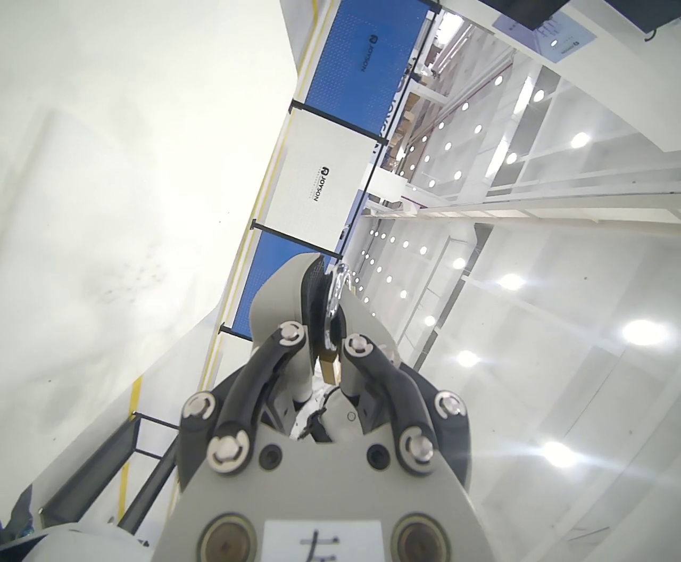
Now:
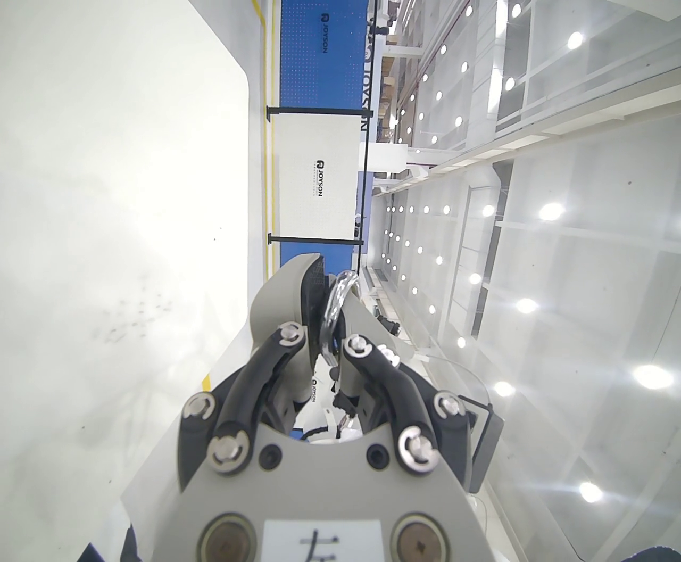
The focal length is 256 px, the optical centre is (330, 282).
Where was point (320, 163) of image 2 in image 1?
[325, 170]
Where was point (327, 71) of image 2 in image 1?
[359, 88]
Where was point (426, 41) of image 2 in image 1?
[453, 93]
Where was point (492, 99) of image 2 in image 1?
[492, 166]
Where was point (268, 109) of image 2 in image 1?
[292, 102]
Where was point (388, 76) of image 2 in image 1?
[409, 112]
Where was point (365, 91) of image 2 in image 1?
[386, 119]
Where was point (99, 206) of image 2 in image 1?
[142, 170]
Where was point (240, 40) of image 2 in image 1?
[288, 27]
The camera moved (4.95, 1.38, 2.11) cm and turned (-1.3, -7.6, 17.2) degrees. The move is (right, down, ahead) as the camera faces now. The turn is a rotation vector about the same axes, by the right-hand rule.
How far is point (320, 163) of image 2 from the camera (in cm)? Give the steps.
In image 1: (325, 170)
Lens distortion: small
Without the rotation = (325, 170) rotated by (1.3, 7.6, -17.2) degrees = (325, 165)
Parallax in x = 325 - 320 = 5 px, too small to triangulate
Depth by eye: about 304.2 cm
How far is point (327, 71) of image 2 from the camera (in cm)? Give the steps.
In image 1: (359, 88)
Lens distortion: too large to triangulate
Depth by eye: about 271.1 cm
